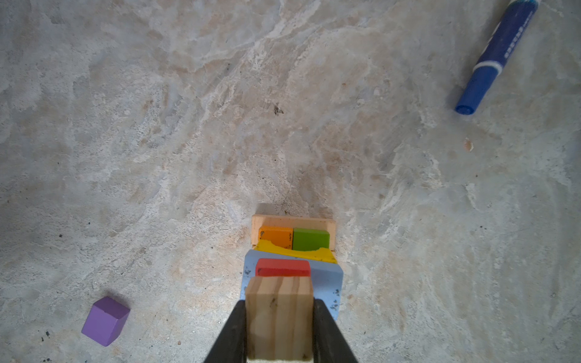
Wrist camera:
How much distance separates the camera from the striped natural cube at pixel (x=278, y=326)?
85 mm
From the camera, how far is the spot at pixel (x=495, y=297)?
188 mm
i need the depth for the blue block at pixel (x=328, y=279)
121 mm
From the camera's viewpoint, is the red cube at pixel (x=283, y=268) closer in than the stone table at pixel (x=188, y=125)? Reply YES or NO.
YES
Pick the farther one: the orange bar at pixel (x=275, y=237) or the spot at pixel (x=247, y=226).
the spot at pixel (x=247, y=226)
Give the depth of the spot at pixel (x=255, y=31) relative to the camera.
192 mm
